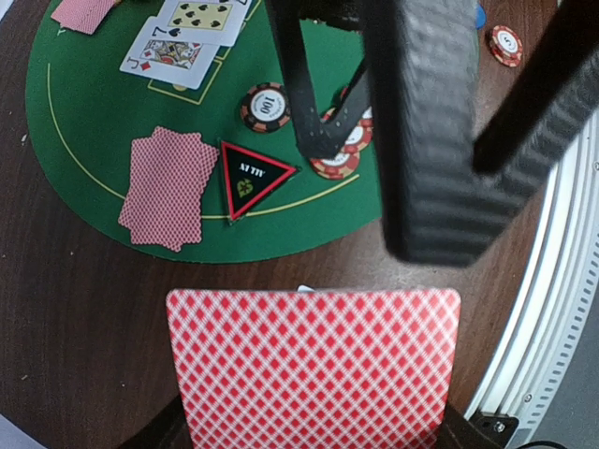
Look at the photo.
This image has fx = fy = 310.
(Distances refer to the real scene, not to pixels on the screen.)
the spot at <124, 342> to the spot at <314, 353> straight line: 10.0 inches.
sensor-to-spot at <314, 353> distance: 2.4 inches.
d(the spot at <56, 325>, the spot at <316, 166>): 11.5 inches.
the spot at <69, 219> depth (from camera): 9.2 inches.
